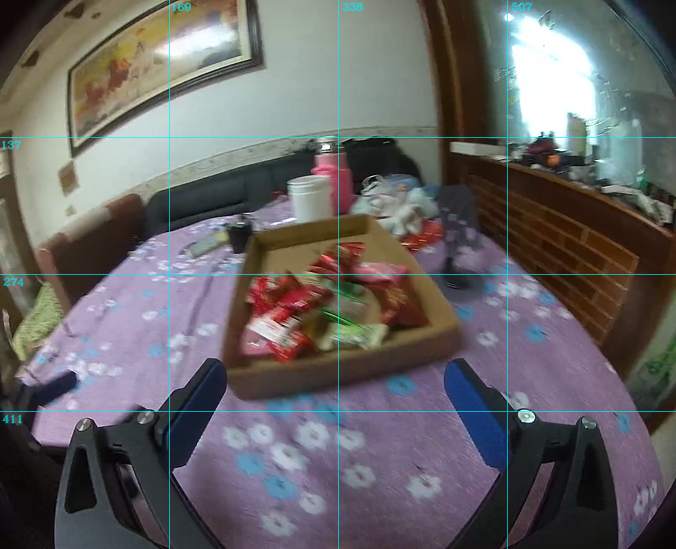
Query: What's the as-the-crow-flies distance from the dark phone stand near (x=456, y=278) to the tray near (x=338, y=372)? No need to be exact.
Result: About 0.21 m
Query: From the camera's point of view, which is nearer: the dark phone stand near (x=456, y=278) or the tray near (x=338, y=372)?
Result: The tray
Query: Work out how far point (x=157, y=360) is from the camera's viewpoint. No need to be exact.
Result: About 0.25 m
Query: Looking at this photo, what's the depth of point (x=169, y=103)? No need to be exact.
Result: About 1.22 m
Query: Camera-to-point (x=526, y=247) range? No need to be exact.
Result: About 0.80 m
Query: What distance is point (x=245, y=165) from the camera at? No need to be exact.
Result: About 1.50 m
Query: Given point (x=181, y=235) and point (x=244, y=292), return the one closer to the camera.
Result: Point (x=244, y=292)
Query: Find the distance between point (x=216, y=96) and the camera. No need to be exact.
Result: About 1.28 m
